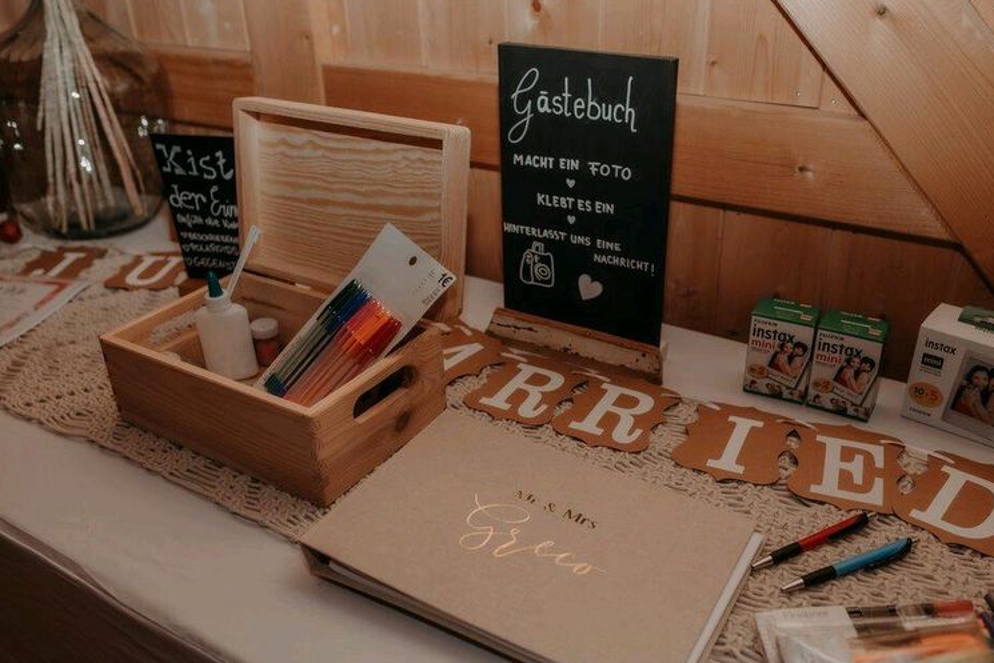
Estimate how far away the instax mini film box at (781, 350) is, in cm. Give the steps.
Edges: (788, 300), (770, 398)
Real span across the view: about 12.1 cm
Span in pixels = sqrt((788 - 770)^2 + (398 - 300)^2) = 100 px
Focal length: about 830 px
Depth = focal length * real span / span in pixels = 830 * 12.1 / 100 = 100.4 cm
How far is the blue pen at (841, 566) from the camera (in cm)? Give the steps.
Edges: (781, 591), (913, 543)
Real span across the view: about 13.0 cm
Span in pixels = sqrt((913 - 781)^2 + (591 - 543)^2) = 140 px
Depth = focal length * real span / span in pixels = 830 * 13.0 / 140 = 77.1 cm
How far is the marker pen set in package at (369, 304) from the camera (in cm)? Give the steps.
Edges: (422, 249), (295, 403)
Real span across the view: about 22.6 cm
Span in pixels = sqrt((422 - 295)^2 + (403 - 249)^2) = 200 px
Depth = focal length * real span / span in pixels = 830 * 22.6 / 200 = 93.8 cm
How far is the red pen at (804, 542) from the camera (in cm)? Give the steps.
Edges: (750, 570), (868, 516)
Real span across the view: about 12.4 cm
Span in pixels = sqrt((868 - 750)^2 + (570 - 516)^2) = 130 px
Depth = focal length * real span / span in pixels = 830 * 12.4 / 130 = 79.2 cm
